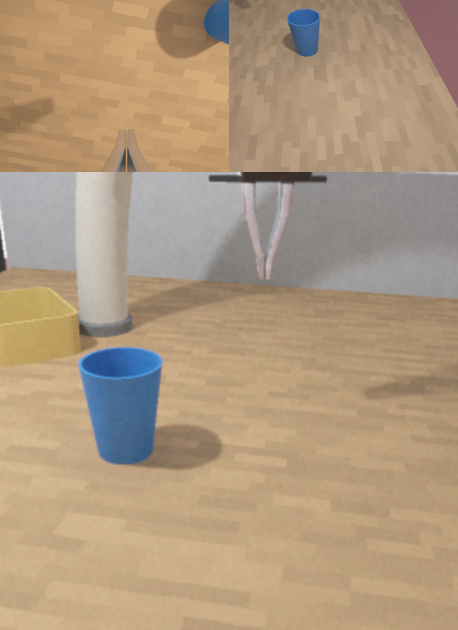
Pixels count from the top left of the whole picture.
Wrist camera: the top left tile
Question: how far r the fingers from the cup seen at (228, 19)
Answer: The gap is 0.159 m.

